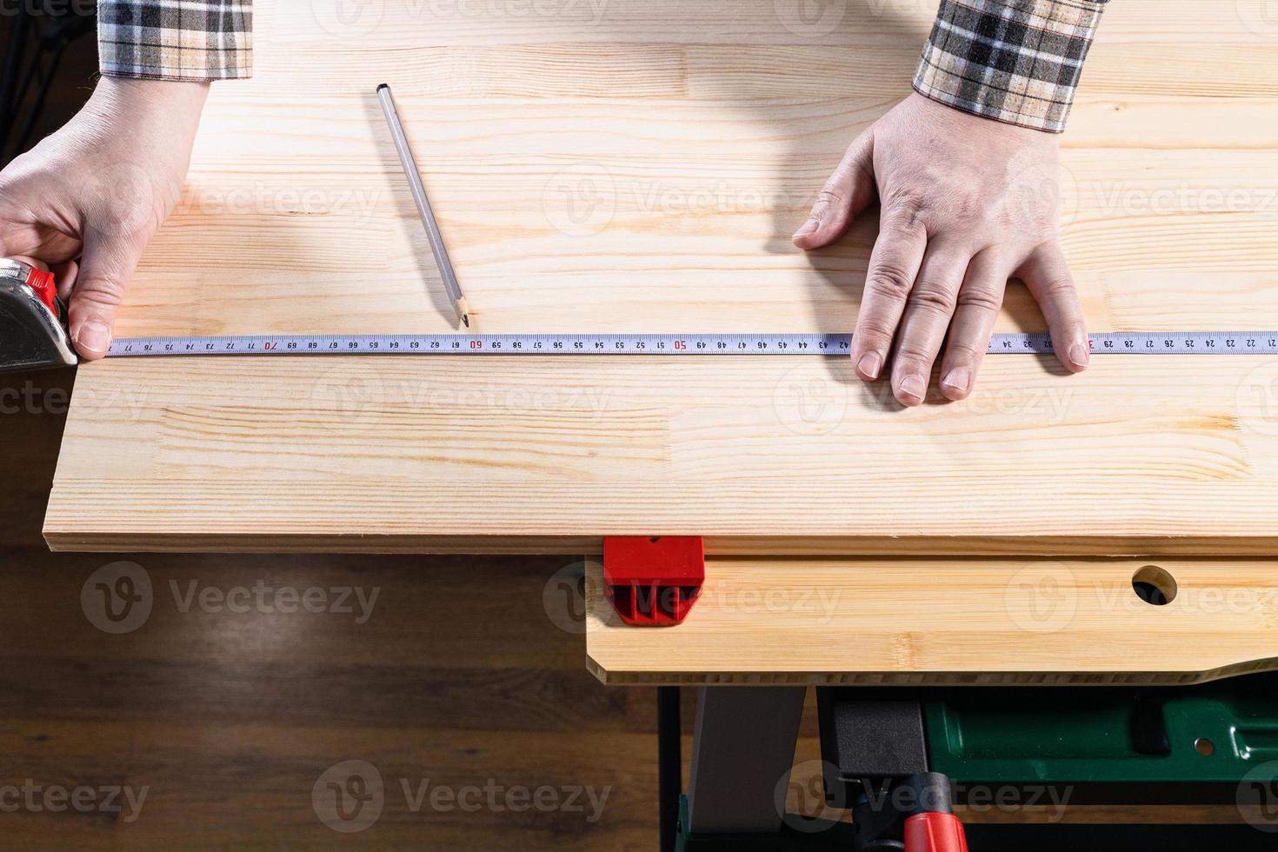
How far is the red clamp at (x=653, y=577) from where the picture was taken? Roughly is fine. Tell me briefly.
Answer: 59 cm.
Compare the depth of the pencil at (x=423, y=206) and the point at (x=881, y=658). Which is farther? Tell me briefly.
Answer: Probably the pencil at (x=423, y=206).
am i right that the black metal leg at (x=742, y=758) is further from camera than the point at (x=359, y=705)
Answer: nope
